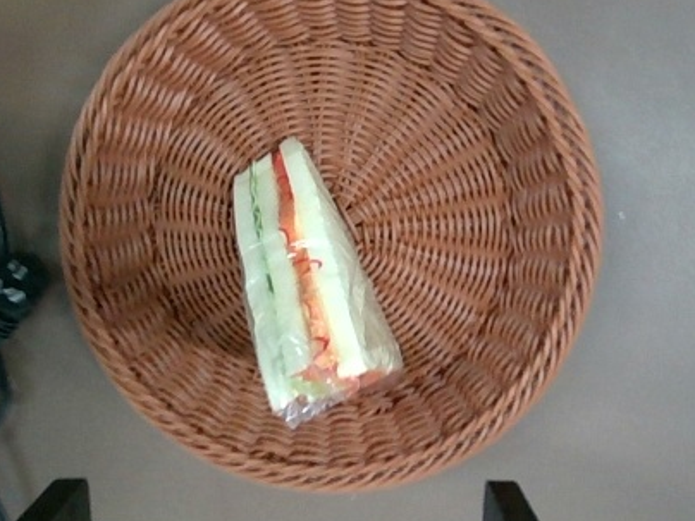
Prompt: Does the TCP fall short of the sandwich at (x=307, y=293) after 30 cm along its heading?
[1] No
[2] Yes
Response: 1

Prompt: Per the end effector's camera, does it need to go up or down to point at the sandwich at (x=307, y=293)?
[1] up
[2] down
Response: 1

